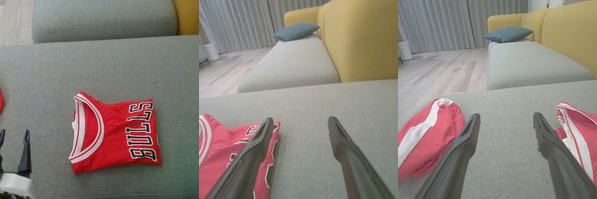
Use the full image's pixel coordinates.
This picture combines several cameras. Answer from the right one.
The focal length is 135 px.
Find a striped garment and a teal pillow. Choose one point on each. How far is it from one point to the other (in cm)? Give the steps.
Striped garment: pixel (411, 146), depth ~ 21.9 cm
Teal pillow: pixel (507, 33), depth ~ 160.5 cm
Offset in the image plane ~ 94.3 cm
Depth offset = 160.5 - 21.9 = 138.6 cm
Total distance = sqrt(offset in the image plane**2 + depth offset**2) = sqrt(94.3**2 + 138.6**2) = 167.6 cm
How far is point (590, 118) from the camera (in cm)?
23.8
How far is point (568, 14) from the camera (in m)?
0.962
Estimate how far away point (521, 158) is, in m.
0.241
